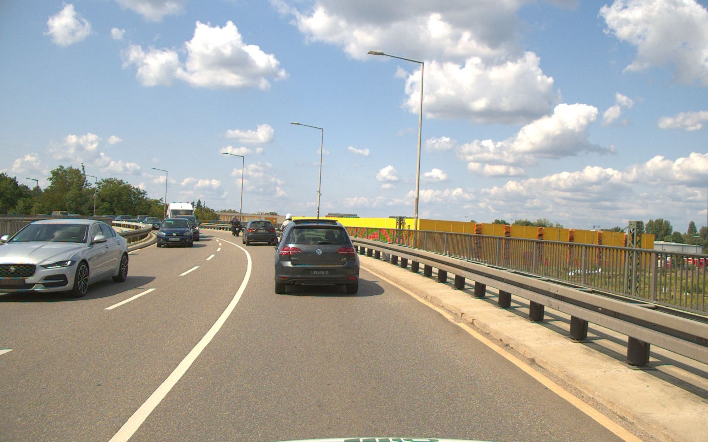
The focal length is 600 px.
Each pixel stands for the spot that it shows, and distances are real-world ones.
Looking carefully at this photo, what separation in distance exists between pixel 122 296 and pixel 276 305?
3.23 meters

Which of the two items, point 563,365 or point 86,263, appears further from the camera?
point 86,263

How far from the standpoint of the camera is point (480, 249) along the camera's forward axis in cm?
1921

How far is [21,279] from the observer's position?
10861mm

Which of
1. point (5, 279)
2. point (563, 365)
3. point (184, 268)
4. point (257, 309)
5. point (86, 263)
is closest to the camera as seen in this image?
point (563, 365)

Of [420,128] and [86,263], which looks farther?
[420,128]

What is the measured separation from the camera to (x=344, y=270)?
11294 millimetres

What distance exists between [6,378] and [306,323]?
3.88 meters

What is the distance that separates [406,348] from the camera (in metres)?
7.10

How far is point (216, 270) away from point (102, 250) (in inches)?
184

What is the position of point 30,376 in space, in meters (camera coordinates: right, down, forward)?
(-3.15, 1.45, 5.69)

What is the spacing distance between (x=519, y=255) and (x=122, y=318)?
10.9 meters

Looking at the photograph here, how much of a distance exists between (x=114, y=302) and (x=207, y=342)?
14.1ft

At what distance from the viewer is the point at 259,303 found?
34.5 ft

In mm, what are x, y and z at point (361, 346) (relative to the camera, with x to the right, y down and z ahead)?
(25, 1462, 7054)

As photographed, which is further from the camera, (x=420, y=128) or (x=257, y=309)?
(x=420, y=128)

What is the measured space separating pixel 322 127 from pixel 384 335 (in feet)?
135

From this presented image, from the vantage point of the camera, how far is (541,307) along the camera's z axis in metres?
8.58

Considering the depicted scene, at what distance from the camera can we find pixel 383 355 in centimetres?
688

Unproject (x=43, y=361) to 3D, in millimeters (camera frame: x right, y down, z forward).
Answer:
(-3323, 1442, 6255)

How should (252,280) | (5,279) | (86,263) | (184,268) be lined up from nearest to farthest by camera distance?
(5,279)
(86,263)
(252,280)
(184,268)

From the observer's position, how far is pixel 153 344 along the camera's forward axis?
7.09m

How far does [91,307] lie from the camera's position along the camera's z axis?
997 centimetres
